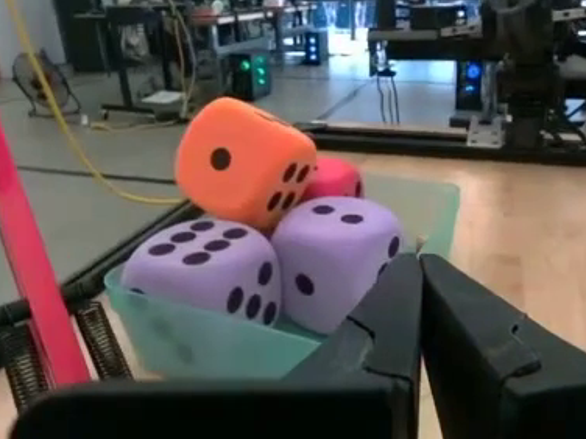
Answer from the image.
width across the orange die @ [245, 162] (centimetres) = 10
